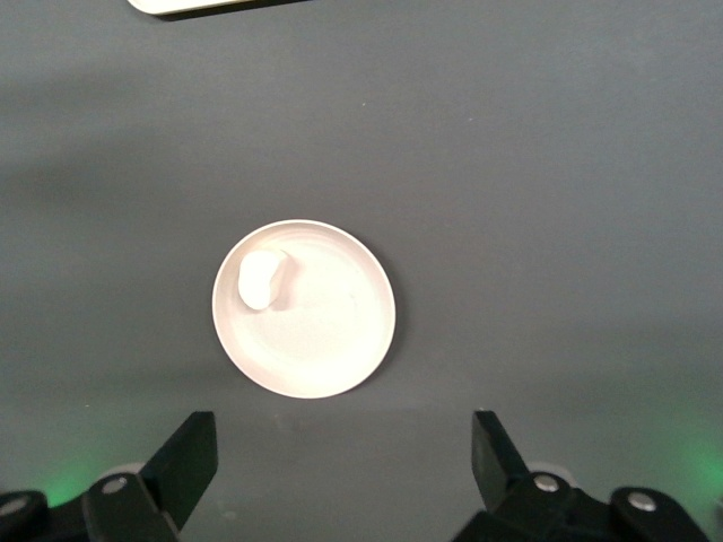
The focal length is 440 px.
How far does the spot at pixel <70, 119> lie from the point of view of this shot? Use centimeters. 46.5 centimeters
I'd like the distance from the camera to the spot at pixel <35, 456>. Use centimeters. 55.0 centimeters
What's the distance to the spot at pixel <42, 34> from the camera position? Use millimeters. 452 millimeters
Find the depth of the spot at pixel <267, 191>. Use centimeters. 46.7 centimeters
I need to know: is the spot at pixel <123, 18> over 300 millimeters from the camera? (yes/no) yes
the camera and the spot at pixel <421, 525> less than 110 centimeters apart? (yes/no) yes
